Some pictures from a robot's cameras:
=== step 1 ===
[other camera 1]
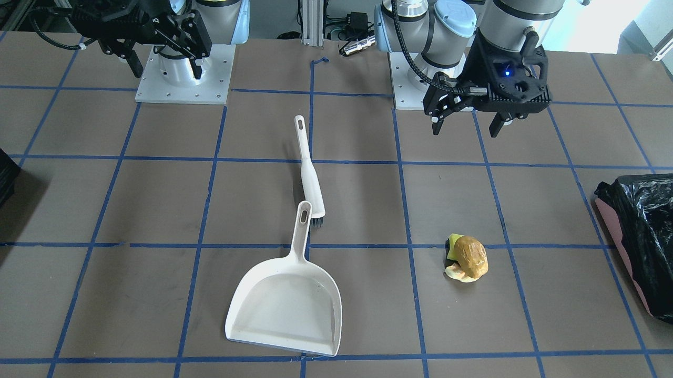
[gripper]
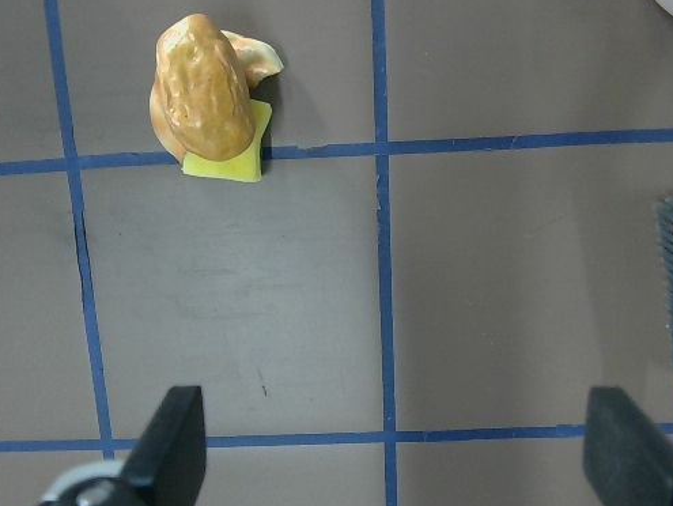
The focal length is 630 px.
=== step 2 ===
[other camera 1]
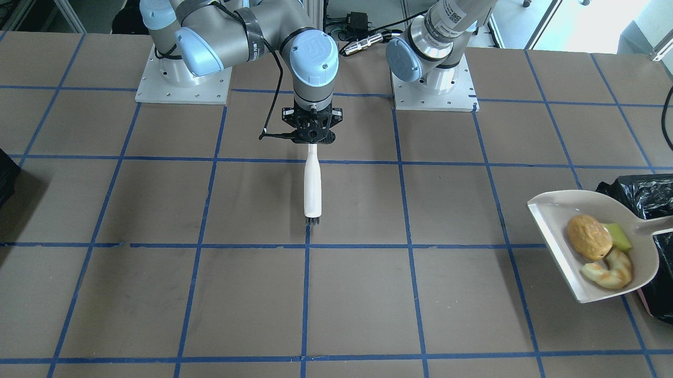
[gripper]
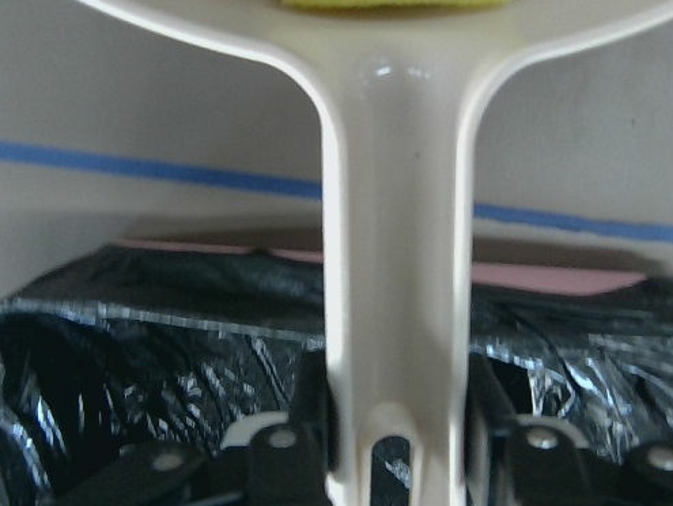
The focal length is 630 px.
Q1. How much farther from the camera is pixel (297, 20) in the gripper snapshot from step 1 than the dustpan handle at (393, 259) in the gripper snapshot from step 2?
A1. 34.2 cm

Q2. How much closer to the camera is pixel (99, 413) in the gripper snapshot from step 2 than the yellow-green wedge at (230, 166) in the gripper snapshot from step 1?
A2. 15.3 cm

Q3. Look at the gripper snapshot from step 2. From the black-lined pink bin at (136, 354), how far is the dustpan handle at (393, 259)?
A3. 19.0 cm

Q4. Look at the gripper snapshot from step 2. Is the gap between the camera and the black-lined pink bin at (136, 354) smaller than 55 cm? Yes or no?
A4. Yes

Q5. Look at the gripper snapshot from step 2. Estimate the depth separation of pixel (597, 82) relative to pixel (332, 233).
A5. 16.6 cm

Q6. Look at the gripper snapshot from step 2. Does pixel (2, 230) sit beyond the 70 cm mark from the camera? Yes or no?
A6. No

